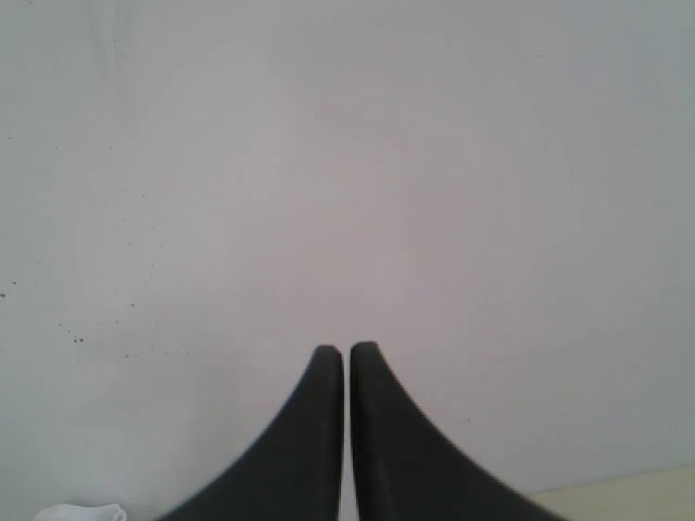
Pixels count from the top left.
Query: Point 30,473: less than 41 inches from camera?
Result: Yes.
Query: Quick one: depth of point 575,122?
Result: 23.8 inches.
Query: How far apart are point 368,139 and point 510,253 in real space, point to point?
Result: 8.5 inches.
Query: What depth would a depth sensor at the camera report for point 534,268?
Result: 24.6 inches.
Query: Point 368,139 — depth?
Result: 25.5 inches.
